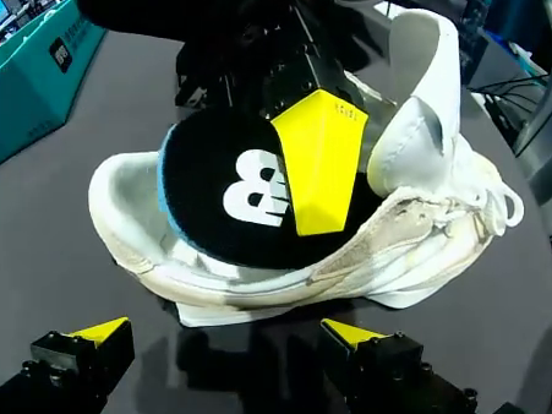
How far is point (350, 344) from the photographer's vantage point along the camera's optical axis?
0.263 feet

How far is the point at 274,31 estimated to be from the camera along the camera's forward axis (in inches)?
3.18

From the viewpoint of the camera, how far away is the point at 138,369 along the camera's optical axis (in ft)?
0.470

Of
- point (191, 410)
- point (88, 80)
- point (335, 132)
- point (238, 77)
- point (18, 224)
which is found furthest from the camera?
point (88, 80)

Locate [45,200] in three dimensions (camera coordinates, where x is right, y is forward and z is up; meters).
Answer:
(-0.257, 0.208, 0.015)

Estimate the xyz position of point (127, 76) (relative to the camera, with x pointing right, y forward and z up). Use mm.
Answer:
(-206, 299, 198)

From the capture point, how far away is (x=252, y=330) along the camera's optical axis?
0.162m

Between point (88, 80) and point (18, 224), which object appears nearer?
point (18, 224)

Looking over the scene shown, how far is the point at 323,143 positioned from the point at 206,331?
150 mm

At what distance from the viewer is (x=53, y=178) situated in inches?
8.70

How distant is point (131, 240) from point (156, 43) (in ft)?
1.365

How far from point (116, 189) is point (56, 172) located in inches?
9.64

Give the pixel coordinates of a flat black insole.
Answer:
(235, 200)

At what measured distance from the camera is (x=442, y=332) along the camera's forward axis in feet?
0.517

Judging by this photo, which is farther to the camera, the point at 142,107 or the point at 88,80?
the point at 88,80

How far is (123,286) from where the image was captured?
17.2 cm

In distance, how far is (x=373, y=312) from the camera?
0.167 m
